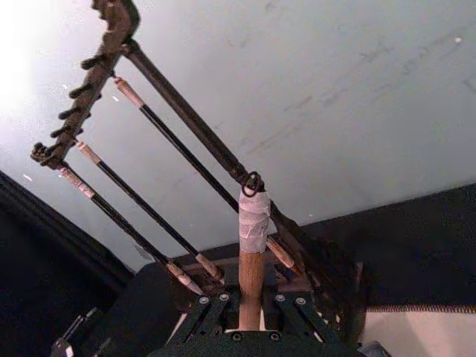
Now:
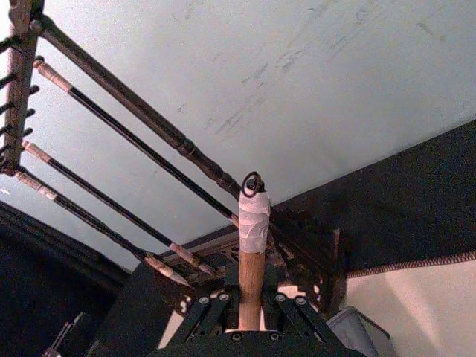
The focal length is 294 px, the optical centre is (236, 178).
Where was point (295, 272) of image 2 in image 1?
[321, 300]
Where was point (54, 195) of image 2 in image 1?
[92, 193]
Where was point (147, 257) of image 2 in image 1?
[169, 264]
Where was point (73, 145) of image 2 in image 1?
[105, 144]
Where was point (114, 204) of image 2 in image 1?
[151, 211]
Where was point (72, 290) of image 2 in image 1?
[76, 282]
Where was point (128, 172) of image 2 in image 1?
[153, 176]
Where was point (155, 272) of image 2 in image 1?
[173, 279]
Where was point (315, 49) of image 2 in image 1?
[360, 90]
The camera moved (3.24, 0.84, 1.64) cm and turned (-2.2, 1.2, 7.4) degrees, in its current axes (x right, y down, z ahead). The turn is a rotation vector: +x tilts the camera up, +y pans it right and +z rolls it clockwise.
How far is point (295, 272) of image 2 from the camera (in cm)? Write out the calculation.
Same point in image 1: (321, 300)
Lens distortion: small
With the camera's turn undone = (321, 300) rotated by (2.2, -1.2, -7.4) degrees = (327, 275)
Parallax in x = 327 - 295 = 32 px
Pixels from centre = 327 - 236 = 91 px
Depth = (focal length * move right - pixels from centre * move ahead) / parallax = (294 * 3.24 - 91 * 1.64) / 32 = (952.56 - 149.24) / 32 = 803.32 / 32 = 25.1 cm
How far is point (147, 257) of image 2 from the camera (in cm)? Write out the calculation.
Same point in image 1: (169, 264)
Lens distortion: small
With the camera's turn undone = (169, 264) rotated by (2.2, -1.2, -7.4) degrees = (174, 260)
Parallax in x = 174 - 147 = 27 px
Pixels from centre = 174 - 236 = -62 px
Depth = (focal length * move right - pixels from centre * move ahead) / parallax = (294 * 3.24 - (-62) * 1.64) / 27 = (952.56 - (-101.68)) / 27 = 1054.24 / 27 = 39.0 cm
